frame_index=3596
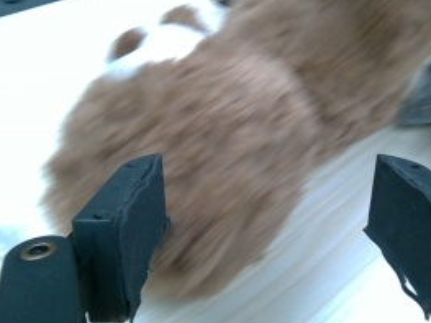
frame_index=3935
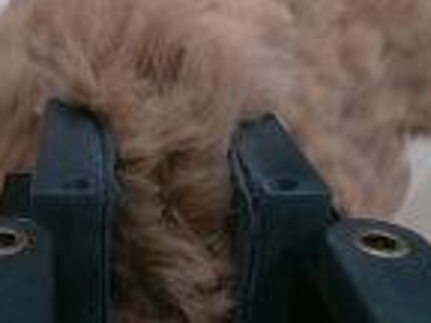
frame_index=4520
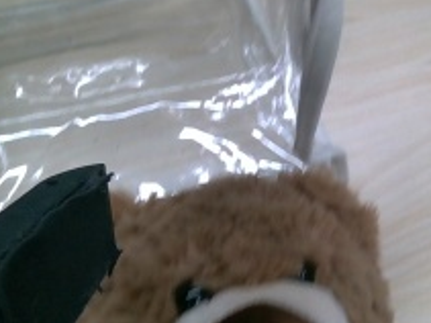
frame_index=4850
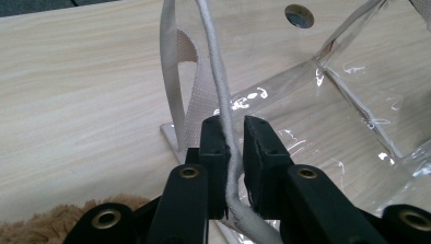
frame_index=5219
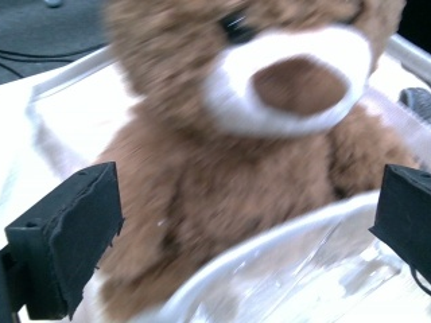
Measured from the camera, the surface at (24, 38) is 132 cm away.
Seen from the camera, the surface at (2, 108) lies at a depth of 36 cm.
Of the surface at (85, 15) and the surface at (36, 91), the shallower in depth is the surface at (36, 91).
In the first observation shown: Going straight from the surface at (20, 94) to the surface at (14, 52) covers 5 cm.
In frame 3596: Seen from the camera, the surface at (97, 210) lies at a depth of 7 cm.
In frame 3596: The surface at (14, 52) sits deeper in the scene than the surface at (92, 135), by 19 cm.
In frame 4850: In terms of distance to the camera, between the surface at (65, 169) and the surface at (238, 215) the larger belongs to the surface at (65, 169).
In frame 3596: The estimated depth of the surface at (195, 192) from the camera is 12 cm.
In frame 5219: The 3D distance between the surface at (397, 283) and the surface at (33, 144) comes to 43 cm.
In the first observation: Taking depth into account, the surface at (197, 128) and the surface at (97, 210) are 6 cm apart.
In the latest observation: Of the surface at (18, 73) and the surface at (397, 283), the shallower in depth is the surface at (397, 283).
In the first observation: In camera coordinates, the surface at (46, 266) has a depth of 7 cm.
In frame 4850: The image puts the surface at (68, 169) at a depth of 23 cm.
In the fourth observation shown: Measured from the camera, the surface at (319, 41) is 36 cm away.
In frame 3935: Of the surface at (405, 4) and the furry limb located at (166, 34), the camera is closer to the furry limb located at (166, 34).
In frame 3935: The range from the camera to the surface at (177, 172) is 9 cm.
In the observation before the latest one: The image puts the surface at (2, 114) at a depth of 24 cm.
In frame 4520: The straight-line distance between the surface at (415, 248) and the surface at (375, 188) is 4 cm.
